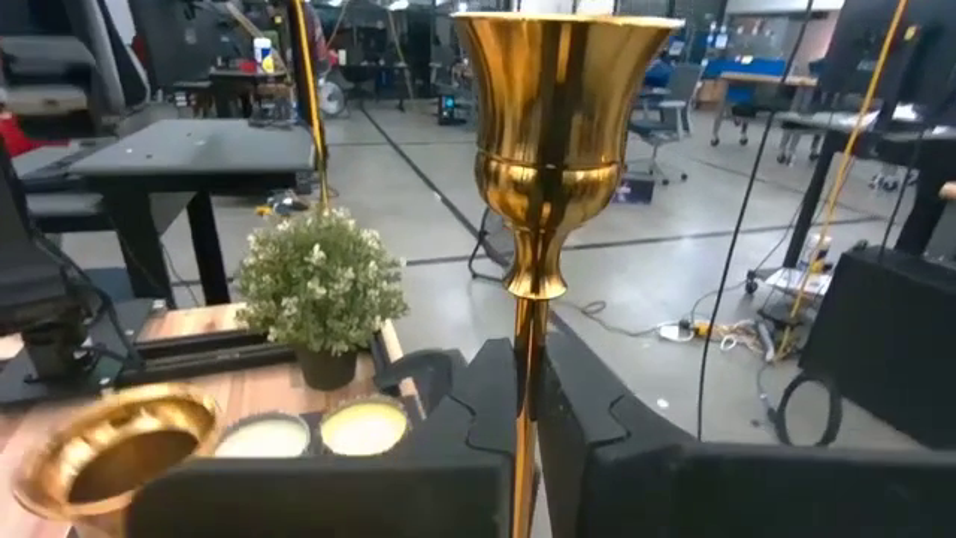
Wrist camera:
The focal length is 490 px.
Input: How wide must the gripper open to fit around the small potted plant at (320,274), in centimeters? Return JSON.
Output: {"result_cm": 17.2}
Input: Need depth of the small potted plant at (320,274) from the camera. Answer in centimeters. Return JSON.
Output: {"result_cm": 50.7}
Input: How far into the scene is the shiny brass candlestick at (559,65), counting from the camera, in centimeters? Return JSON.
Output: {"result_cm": 7.8}
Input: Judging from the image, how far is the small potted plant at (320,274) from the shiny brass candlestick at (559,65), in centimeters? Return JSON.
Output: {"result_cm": 46.4}
